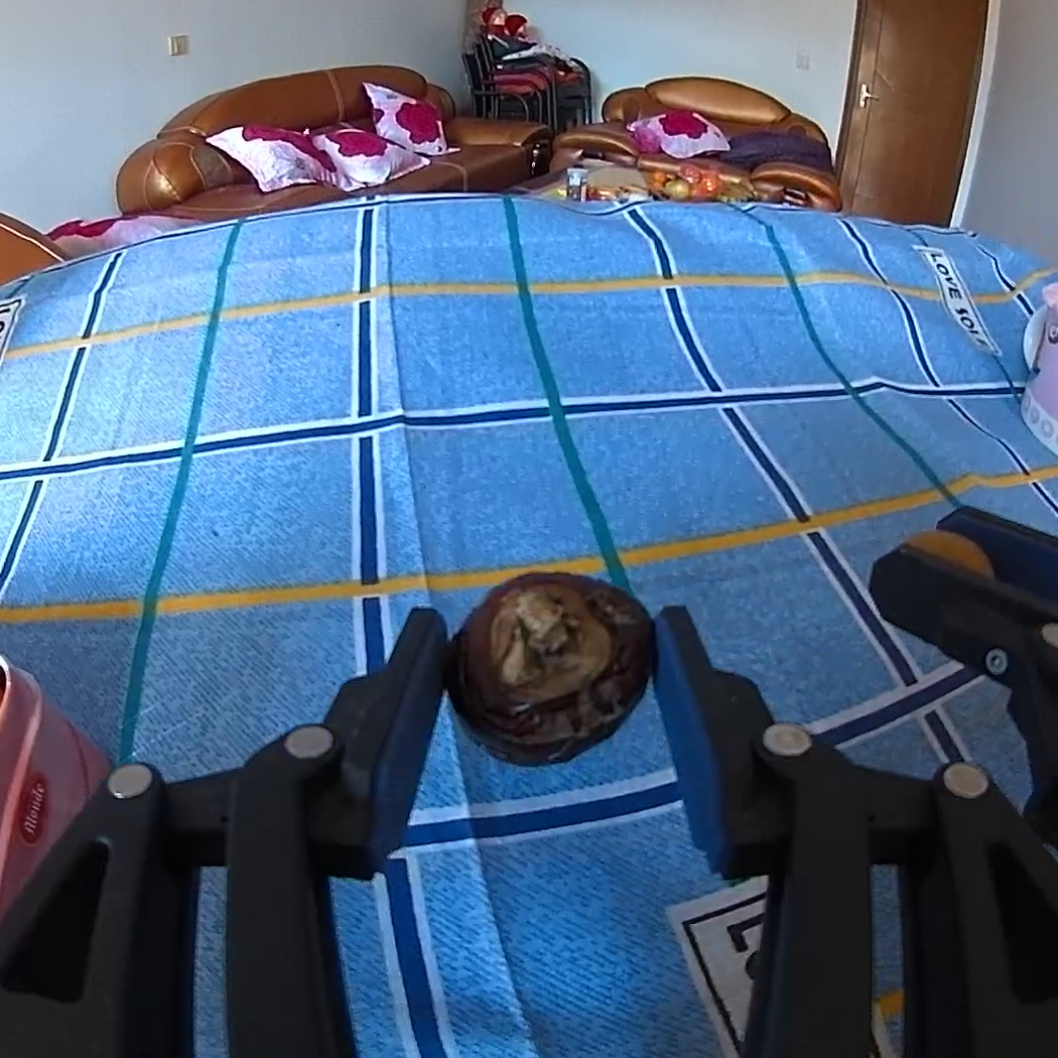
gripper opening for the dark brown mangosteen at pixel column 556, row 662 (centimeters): 3.5
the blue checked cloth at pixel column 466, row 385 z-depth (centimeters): 25.4
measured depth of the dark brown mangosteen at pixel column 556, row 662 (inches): 4.1
